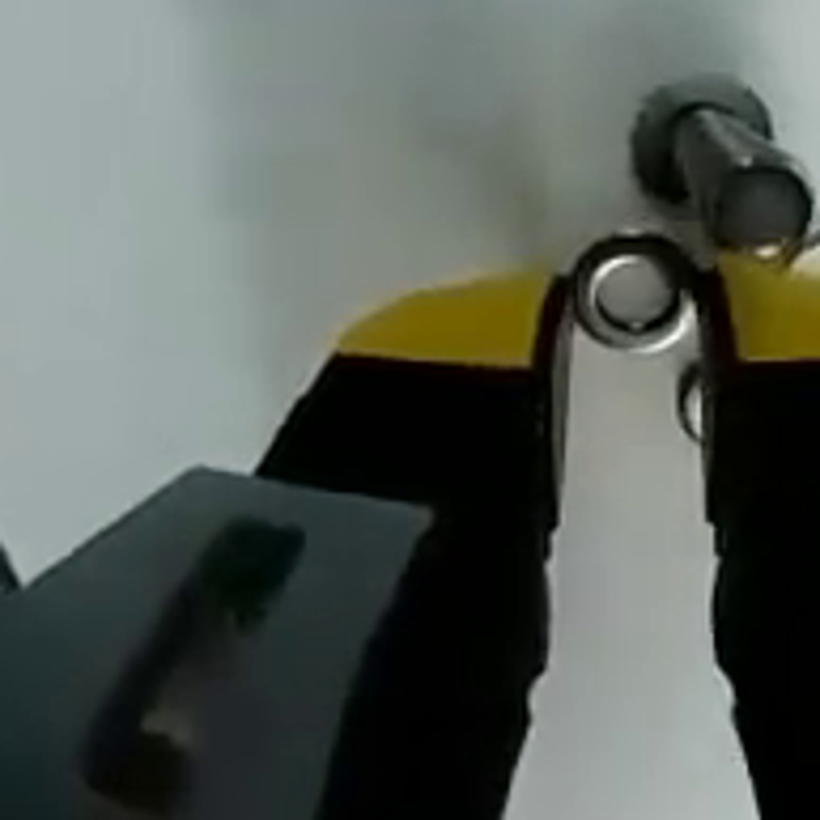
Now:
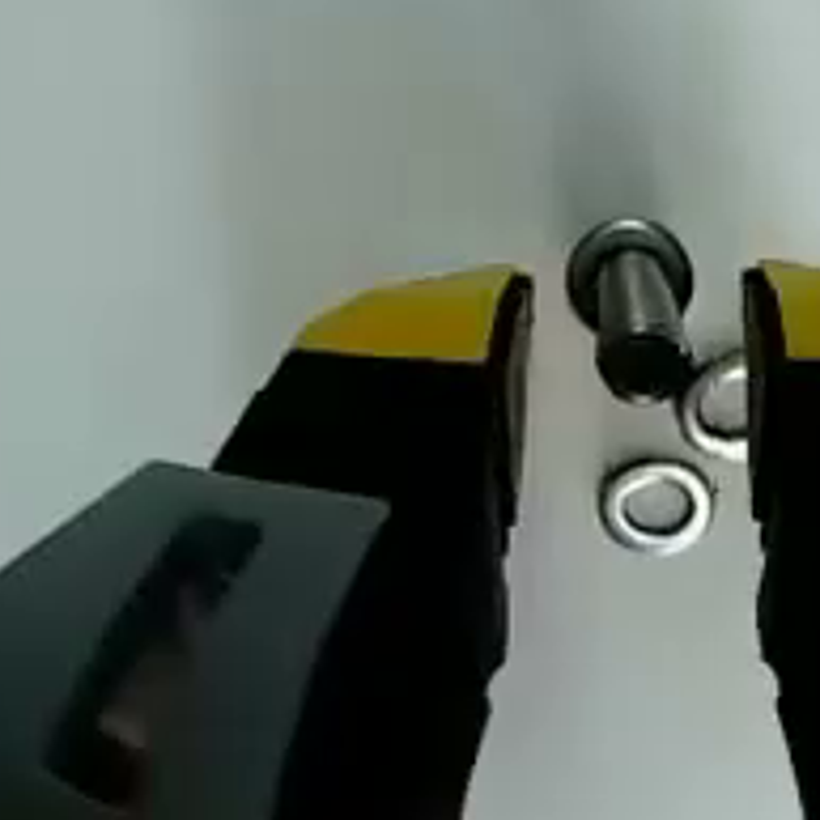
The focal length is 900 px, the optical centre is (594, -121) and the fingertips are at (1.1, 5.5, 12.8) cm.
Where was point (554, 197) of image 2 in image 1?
[603, 66]
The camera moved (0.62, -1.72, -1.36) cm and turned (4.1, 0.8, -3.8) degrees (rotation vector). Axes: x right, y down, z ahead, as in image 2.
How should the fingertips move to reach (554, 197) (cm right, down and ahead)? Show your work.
Same point in image 1: (603, 66)
Lens distortion: too large to triangulate
Depth by eye ~ 14.4 cm
Right of the camera ~ -0.7 cm
Down from the camera ~ 5.3 cm
Offset = (right, down, depth) - fingertips = (-0.7, 5.3, 14.4) - (1.1, 5.5, 12.8) = (-1.8, -0.2, 1.6) cm
Is that point where the fingertips would close? no
